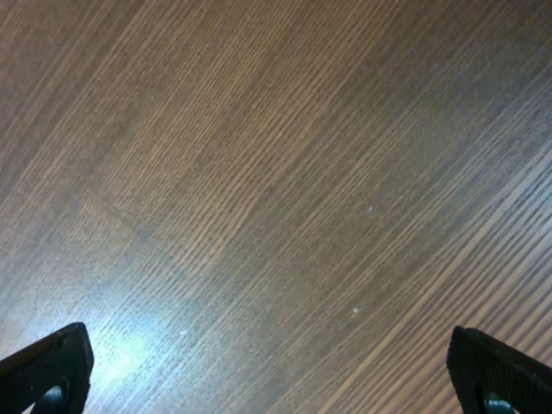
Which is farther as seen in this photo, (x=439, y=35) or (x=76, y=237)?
(x=76, y=237)

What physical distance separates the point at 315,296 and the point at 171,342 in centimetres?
10.7

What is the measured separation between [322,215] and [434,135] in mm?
86

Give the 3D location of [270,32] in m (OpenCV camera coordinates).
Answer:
(-0.003, -0.111, 0.236)

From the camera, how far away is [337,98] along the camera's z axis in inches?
9.24

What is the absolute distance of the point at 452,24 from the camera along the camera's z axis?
0.732 ft

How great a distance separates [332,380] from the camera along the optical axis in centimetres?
25.2

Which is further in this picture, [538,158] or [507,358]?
[538,158]

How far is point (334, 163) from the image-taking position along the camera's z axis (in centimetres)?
23.9

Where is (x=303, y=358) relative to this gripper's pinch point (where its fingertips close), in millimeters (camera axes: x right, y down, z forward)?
(18, 68, 158)

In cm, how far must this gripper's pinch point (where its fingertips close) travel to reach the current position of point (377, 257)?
16.0

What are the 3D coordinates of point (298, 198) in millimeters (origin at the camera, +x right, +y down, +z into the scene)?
(15, -6, 243)

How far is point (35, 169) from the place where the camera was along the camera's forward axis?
0.26 m

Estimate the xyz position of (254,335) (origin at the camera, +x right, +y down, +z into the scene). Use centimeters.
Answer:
(-1.4, 8.8, 25.5)

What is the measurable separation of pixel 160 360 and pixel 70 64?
21.4 cm

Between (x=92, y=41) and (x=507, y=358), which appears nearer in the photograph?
(x=507, y=358)

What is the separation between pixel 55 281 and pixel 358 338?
217 millimetres

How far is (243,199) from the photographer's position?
247 mm

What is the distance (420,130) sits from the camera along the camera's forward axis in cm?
23.1

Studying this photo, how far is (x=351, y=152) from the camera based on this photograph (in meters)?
0.24

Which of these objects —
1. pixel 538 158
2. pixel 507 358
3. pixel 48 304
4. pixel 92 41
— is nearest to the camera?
pixel 507 358

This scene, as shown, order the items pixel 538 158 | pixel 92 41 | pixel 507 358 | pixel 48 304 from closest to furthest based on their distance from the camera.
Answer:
pixel 507 358, pixel 538 158, pixel 92 41, pixel 48 304

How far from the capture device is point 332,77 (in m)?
0.23

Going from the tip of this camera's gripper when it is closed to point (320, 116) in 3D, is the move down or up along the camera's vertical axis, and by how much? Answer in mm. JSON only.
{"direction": "up", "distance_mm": 92}

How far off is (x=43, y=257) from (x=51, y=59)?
0.14m

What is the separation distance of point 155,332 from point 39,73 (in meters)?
0.20

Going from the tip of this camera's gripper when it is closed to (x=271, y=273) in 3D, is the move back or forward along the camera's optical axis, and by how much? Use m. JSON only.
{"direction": "forward", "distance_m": 0.155}
